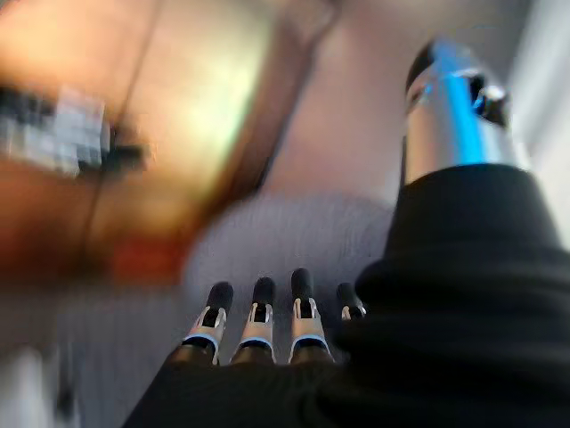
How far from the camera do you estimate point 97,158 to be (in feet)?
0.645

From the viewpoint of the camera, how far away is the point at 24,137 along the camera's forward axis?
169 millimetres

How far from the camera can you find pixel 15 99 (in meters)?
0.168

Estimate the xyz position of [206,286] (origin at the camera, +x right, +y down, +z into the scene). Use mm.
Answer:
(-163, 141, 579)

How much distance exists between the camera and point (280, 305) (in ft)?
2.214

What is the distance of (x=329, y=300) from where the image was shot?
0.753m

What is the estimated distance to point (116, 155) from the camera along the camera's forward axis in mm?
212

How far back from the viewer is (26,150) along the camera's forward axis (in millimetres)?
174

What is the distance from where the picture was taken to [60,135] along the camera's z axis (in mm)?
180

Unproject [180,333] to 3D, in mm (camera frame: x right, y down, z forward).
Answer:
(-166, 181, 441)

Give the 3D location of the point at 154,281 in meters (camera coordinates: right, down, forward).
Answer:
(-0.561, 0.266, 1.193)

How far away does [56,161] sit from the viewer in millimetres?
185
